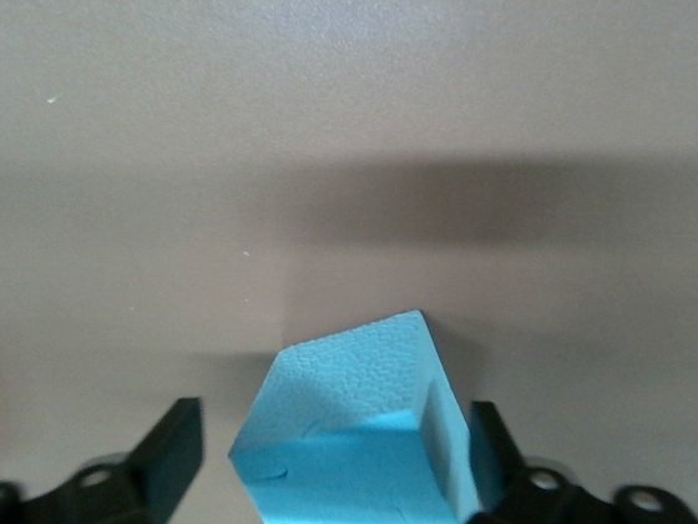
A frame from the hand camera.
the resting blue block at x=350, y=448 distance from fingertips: 1.1 in.
